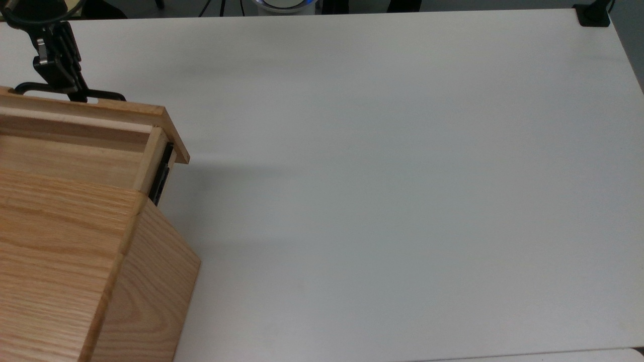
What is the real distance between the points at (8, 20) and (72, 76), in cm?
9.8
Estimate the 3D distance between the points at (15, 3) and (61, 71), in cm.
8.9
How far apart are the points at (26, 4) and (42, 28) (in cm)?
3.2
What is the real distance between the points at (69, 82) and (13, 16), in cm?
9.9
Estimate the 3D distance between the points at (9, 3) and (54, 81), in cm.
10.5
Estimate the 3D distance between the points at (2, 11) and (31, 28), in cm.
3.7
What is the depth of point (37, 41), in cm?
57.3
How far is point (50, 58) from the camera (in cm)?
56.9
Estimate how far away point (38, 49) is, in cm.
57.2
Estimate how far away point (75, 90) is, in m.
0.644
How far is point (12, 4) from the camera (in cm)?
53.9
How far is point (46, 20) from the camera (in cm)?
56.3
